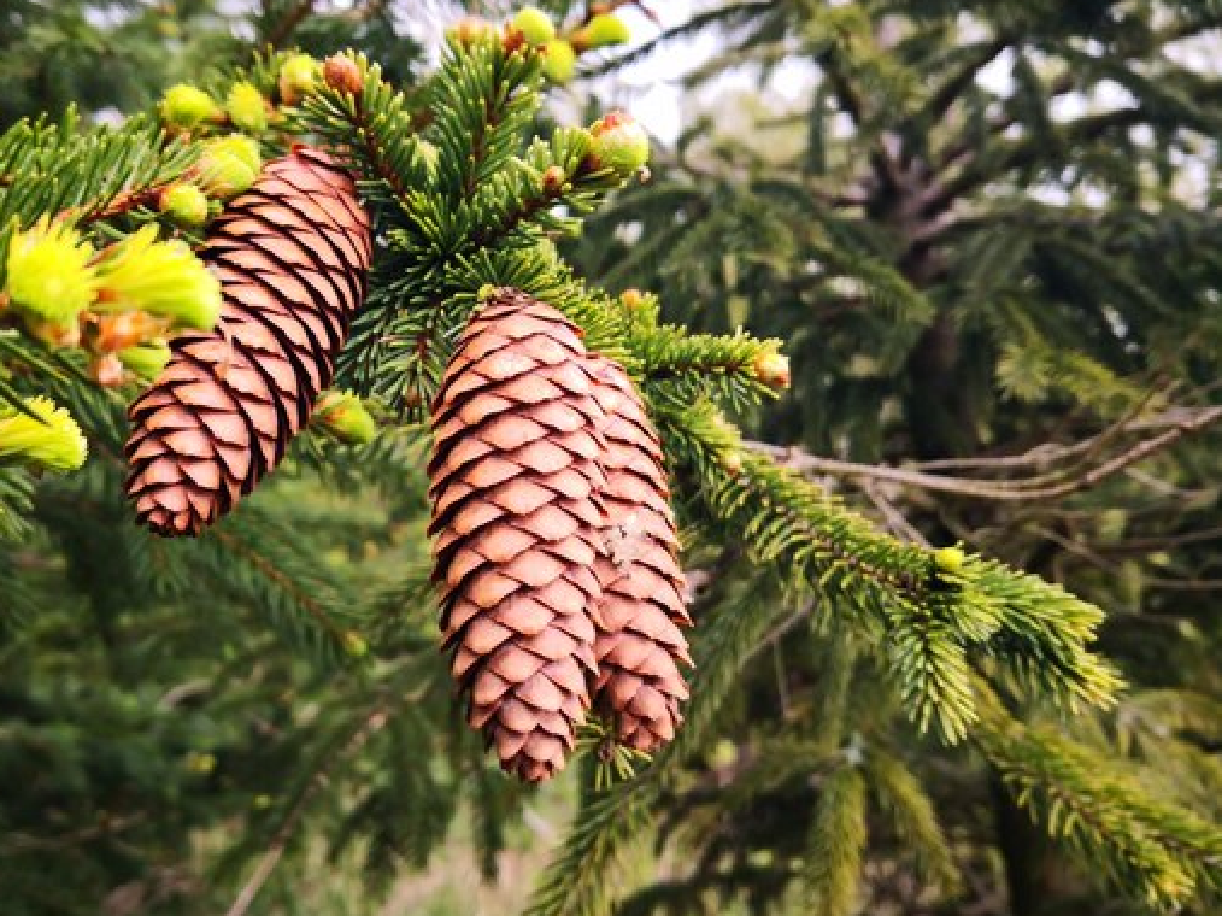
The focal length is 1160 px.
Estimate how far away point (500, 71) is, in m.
0.328
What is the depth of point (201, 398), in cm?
31.7
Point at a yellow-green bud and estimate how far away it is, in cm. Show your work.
Location: (160, 280)
Endpoints: (102, 261), (220, 302)
Apparent size = √((220 - 102)² + (302 - 261)²) = 125 px
Physical size ≈ 2.5 cm
Depth = focal length × physical size / apparent size = 1160 × 2.5 / 125 = 23.2 cm
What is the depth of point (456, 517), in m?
0.317
